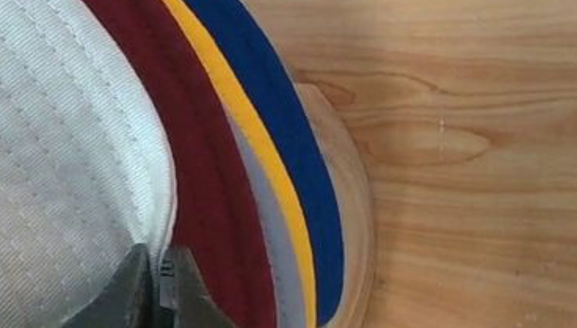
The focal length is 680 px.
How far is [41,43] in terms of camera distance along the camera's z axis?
13.8 centimetres

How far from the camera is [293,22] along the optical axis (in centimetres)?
26.5

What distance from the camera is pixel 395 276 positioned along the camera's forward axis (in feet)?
0.796

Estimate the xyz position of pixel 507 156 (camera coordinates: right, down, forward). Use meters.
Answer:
(0.066, -0.002, 0.218)

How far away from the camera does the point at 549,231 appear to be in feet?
0.692

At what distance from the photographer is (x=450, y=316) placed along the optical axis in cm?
23.1

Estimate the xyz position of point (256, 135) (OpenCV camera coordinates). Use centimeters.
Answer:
(-0.9, -0.7, 17.2)

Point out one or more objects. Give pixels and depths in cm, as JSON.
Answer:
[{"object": "dark red hat", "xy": [192, 116], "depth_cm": 15.2}]

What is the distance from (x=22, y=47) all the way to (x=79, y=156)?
0.026m

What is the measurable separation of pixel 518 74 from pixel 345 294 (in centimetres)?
8.8

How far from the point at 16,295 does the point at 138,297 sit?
35 mm

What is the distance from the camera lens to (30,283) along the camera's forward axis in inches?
5.07

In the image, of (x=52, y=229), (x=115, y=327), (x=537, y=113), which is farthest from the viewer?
(x=537, y=113)

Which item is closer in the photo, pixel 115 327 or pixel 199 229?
pixel 115 327

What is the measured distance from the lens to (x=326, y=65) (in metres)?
0.256

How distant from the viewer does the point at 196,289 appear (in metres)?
0.113

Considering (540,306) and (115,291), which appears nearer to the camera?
(115,291)

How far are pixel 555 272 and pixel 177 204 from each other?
0.401 ft
